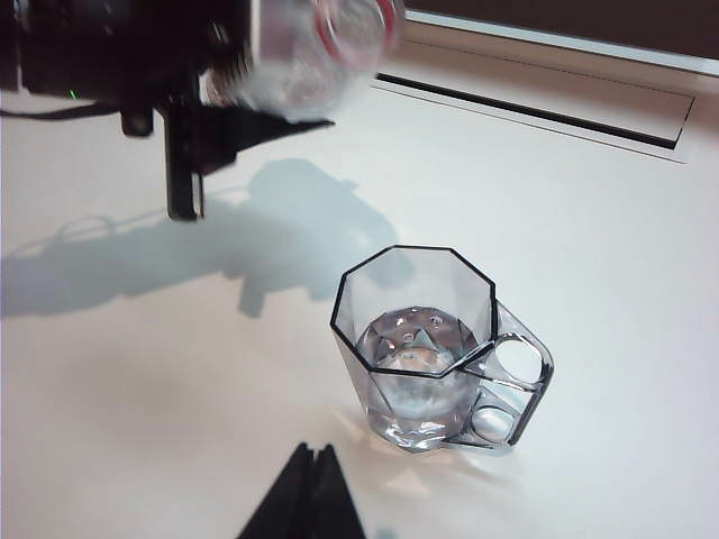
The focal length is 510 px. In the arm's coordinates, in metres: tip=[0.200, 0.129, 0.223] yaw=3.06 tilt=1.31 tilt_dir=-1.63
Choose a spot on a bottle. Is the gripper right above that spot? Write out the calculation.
Bottle: pixel (320, 46)
Where the gripper would land: below the image
Offset right in the image ≈ -0.012 m
Offset up in the image ≈ 0.156 m
Image right, in the arm's axes = (cos(yaw), sin(yaw)) = (cos(3.06), sin(3.06)) = (-0.997, 0.082)
Image up, in the arm's axes = (-sin(yaw), cos(yaw)) = (-0.082, -0.997)
Move = offset right · image right + offset up · image up = -0.012 · (-0.997, 0.082) + 0.156 · (-0.082, -0.997) = (-0.001, -0.157) m
Target = tip + move = (0.200, 0.129) + (-0.001, -0.157) = (0.199, -0.028) m
Length of the move = √((-0.001)² + (-0.157)²) = 0.157 m
Lined up (within 0.02 m)? 0.157 ≥ 0.02, so no
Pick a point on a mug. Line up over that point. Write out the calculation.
Mug: pixel (416, 336)
Where the gripper would land: below the image
Offset right in the image ≈ 0.026 m
Offset up in the image ≈ 0.150 m
Image right, in the arm's axes = (cos(yaw), sin(yaw)) = (cos(3.06), sin(3.06)) = (-0.997, 0.082)
Image up, in the arm's axes = (-sin(yaw), cos(yaw)) = (-0.082, -0.997)
Move = offset right · image right + offset up · image up = 0.026 · (-0.997, 0.082) + 0.150 · (-0.082, -0.997) = (-0.038, -0.147) m
Target = tip + move = (0.200, 0.129) + (-0.038, -0.147) = (0.162, -0.018) m
Length of the move = √((-0.038)² + (-0.147)²) = 0.152 m
Lined up already (within 0.02 m)? 0.152 ≥ 0.02, so no
